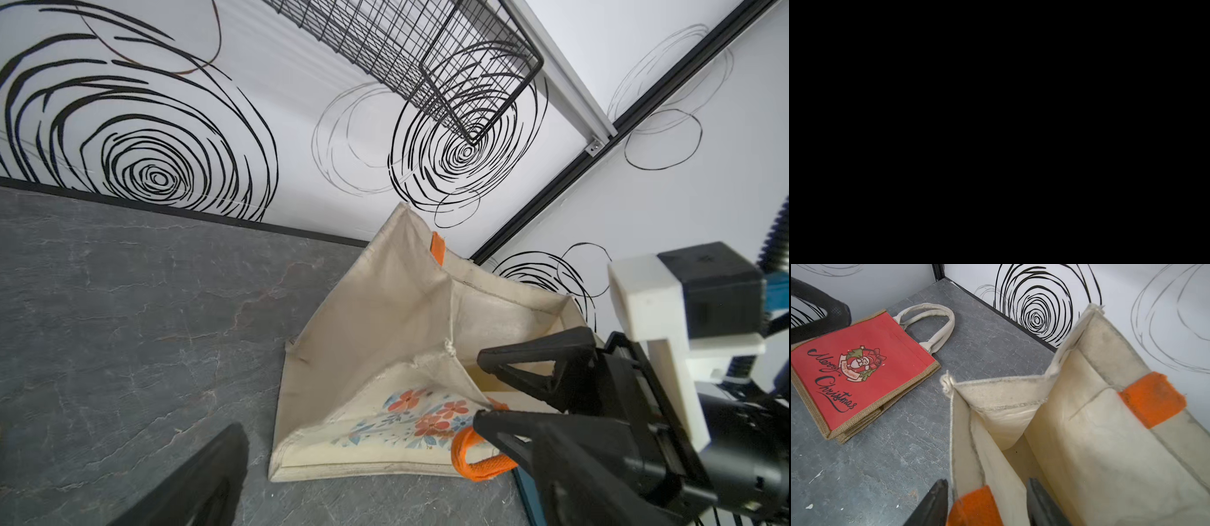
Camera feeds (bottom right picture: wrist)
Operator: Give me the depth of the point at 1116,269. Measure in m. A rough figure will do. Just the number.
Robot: 0.31
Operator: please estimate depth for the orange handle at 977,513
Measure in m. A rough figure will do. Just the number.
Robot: 0.08
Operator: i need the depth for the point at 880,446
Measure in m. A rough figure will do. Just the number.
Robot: 0.31
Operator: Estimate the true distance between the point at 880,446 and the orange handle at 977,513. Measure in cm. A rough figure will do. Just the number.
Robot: 32
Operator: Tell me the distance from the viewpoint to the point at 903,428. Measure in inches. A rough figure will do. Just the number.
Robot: 13
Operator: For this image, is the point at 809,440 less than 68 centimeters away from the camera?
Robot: Yes.
